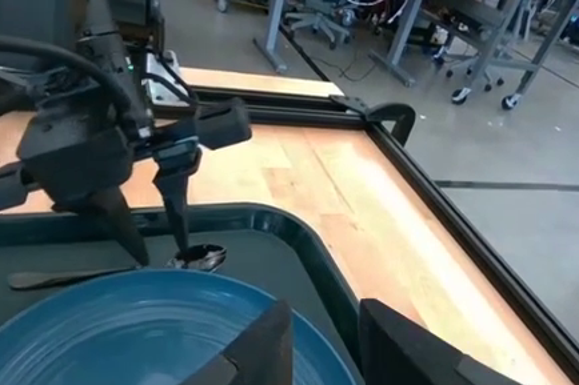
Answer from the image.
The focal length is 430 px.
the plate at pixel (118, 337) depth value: 30.0 centimeters
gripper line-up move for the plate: left by 12.6 centimeters / down by 11.2 centimeters
